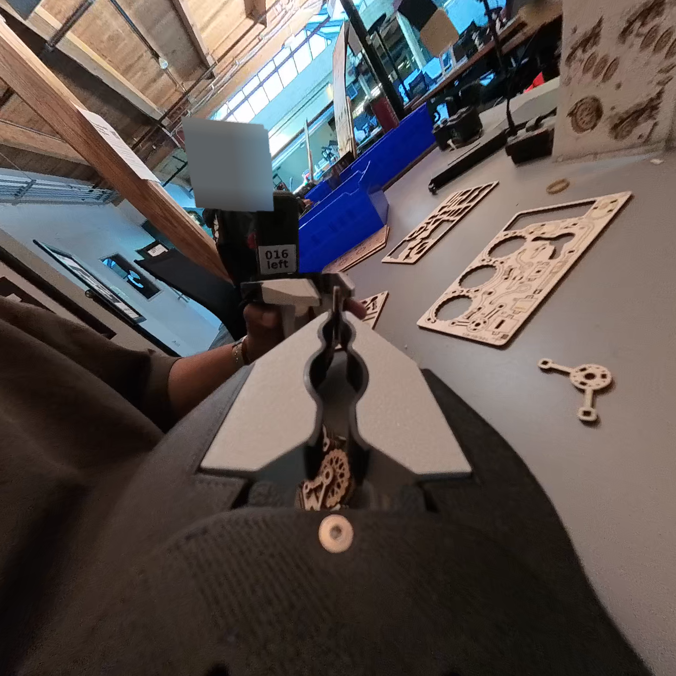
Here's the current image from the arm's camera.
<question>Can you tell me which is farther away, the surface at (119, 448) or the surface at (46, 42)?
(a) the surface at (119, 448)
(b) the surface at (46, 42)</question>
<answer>b</answer>
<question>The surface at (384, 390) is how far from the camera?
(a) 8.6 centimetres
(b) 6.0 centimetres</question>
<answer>a</answer>
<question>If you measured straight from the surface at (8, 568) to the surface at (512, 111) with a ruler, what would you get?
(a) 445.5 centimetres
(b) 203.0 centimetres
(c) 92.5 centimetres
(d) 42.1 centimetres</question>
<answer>c</answer>
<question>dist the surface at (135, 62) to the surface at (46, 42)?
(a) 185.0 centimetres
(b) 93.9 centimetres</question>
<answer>a</answer>
